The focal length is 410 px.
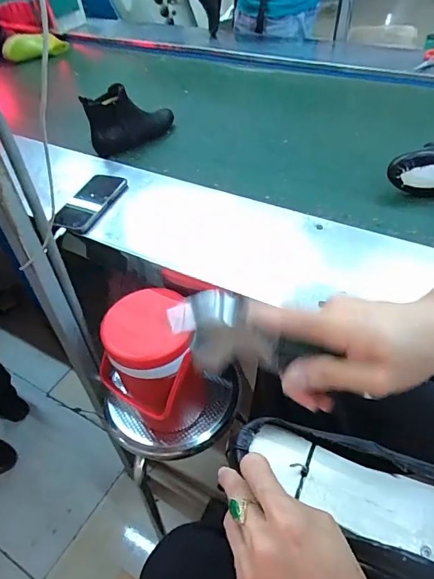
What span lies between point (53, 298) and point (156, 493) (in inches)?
30.56

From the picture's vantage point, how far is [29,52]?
158.0 cm

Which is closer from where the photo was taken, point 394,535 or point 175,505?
point 394,535

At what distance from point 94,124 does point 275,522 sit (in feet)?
3.022

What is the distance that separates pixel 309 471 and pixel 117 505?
1.048 metres

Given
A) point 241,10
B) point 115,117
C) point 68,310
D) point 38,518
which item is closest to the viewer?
point 68,310

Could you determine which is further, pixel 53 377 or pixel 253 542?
pixel 53 377

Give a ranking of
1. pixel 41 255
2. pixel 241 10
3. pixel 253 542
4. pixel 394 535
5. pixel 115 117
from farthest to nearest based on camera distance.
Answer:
pixel 241 10, pixel 115 117, pixel 41 255, pixel 394 535, pixel 253 542

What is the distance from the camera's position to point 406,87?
1.183 m

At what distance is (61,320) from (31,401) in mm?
856

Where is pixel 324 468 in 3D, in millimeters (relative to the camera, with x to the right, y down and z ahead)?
(82, 137, 308)

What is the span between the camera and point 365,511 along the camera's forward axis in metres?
0.282

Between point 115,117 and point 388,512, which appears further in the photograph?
point 115,117

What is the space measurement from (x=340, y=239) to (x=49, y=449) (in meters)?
1.086

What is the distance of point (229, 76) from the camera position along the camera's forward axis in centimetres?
132.2

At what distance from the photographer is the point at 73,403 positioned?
1374mm

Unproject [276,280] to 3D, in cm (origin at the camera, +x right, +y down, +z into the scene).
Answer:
(11.4, -1.6, 78.3)

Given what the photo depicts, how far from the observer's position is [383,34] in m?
1.849

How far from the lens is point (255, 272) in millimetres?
788

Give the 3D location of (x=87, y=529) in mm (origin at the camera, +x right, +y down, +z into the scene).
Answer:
(-360, 664, 1109)

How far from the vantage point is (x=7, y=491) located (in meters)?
1.170

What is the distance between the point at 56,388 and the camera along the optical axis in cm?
142.8

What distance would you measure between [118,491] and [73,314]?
2.409ft
